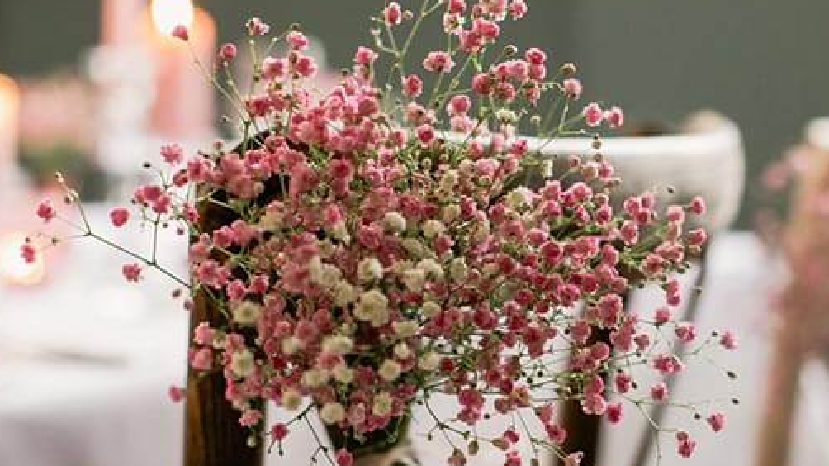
Looking through the camera, the pink baby's breath bouquet seen at (416,248) is about 0.8 meters away.
Seen from the camera, the lit candle seen at (180,66) lies at a depth of 2.1 meters.
